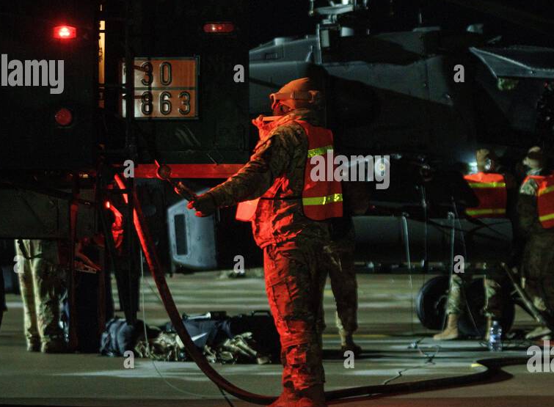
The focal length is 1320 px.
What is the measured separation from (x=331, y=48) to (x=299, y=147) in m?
5.87

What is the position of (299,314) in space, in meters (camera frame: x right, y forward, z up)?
(0.13, 7.41, -0.63)

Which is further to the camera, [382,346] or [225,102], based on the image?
[382,346]

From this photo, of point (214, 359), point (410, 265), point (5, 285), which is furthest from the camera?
point (5, 285)

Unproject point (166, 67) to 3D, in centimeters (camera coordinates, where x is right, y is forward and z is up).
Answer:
(-64, 770, 79)

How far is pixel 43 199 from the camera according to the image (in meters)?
7.62

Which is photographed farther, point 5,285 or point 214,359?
point 5,285

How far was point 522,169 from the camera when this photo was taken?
13.4 meters

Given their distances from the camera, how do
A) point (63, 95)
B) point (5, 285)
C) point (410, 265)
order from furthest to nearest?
point (5, 285), point (410, 265), point (63, 95)

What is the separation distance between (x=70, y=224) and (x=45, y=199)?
219 mm

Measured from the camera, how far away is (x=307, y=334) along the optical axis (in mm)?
7416

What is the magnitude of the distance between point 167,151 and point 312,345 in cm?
141

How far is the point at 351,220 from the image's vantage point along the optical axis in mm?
11903

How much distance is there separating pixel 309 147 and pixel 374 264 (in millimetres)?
6484

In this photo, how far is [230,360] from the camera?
10677 mm

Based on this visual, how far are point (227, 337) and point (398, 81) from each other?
365 centimetres

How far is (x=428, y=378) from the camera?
31.3 feet

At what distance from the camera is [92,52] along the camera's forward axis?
24.2ft

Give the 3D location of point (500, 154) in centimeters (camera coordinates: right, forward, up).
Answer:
(229, 1345, 51)

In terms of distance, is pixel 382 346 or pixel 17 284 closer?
pixel 382 346

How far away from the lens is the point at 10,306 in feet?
62.2

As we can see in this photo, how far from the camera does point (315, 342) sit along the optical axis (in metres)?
7.46

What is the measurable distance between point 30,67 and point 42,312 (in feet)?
16.2
